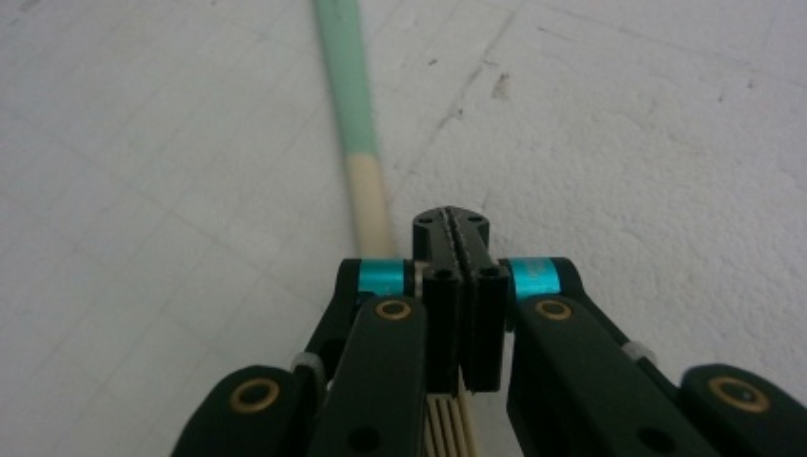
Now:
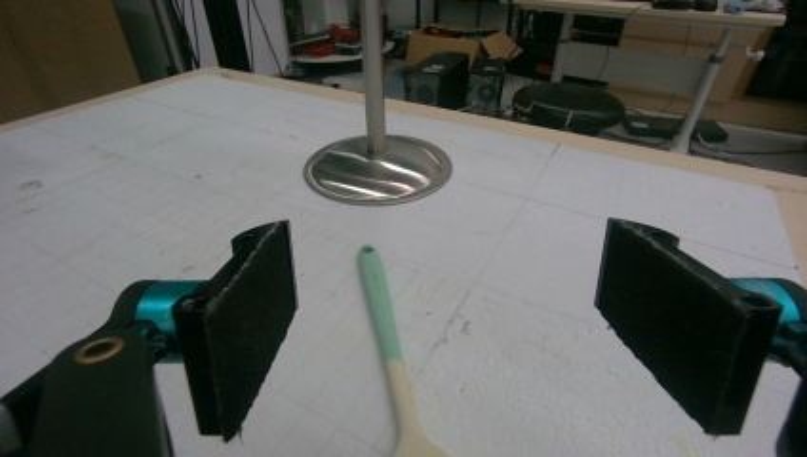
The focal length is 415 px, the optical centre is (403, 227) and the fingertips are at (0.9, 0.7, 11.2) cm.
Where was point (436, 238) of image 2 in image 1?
out of view
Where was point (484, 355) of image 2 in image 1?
[532, 138]
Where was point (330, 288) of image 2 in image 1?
[260, 24]
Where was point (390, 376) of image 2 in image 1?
[353, 185]
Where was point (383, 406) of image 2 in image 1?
[340, 236]
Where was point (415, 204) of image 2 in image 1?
out of view
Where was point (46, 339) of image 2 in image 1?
out of view
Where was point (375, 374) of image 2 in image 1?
[331, 178]
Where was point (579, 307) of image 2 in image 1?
[736, 38]
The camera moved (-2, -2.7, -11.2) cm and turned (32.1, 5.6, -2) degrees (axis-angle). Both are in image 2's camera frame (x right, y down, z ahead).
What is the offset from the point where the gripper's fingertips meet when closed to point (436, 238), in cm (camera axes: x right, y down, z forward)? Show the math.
Match in image 1: out of view, so can't triangulate
Depth ≈ 32.4 cm
Right of the camera = (x − centre x) × depth / focal length = (436 − 403) × 32.4 / 415 = 2.6 cm
Down from the camera = (y − centre y) × depth / focal length = (238 − 227) × 32.4 / 415 = 0.9 cm
Offset = (right, down, depth) − fingertips = (2.6, 0.9, 32.4) − (0.9, 0.7, 11.2) = (1.7, 0.2, 21.2) cm
If I closed now, would that point be between the fingertips? no
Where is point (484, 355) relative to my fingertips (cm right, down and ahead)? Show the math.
Match in image 1: (532, 138)
Lens distortion: small
Corrected for the turn = (532, 138) rotated by (-32.1, -5.6, 2) degrees = (491, 381)
Disparity in y = 381 − 355 = 26 px
Pixels from centre = 381 − 227 = 154 px
Depth = (focal length × move down − pixels from centre × move ahead) / disparity = (415 × (-2.7) − 154 × (-11.2)) / 26 = (-1120.5 − (-1724.8)) / 26 = 604.3 / 26 = 23.2 cm
Right of the camera = (x − centre x) × depth / focal length = (484 − 403) × 23.2 / 415 = 4.5 cm
Down from the camera = (y − centre y) × depth / focal length = (355 − 227) × 23.2 / 415 = 7.2 cm
Offset = (right, down, depth) − fingertips = (4.5, 7.2, 23.2) − (0.9, 0.7, 11.2) = (3.6, 6.5, 12.0) cm
If I closed now, would that point be between the fingertips? no
